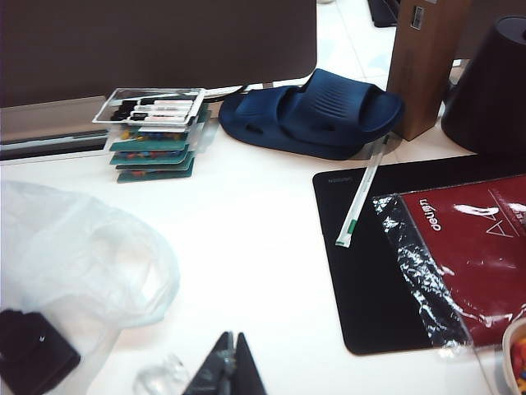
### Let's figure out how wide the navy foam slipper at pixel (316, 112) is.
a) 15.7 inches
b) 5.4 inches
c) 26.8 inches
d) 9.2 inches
b

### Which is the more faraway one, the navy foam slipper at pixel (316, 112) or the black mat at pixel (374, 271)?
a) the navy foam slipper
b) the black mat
a

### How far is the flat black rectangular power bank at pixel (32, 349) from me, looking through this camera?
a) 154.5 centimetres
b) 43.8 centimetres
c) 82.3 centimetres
b

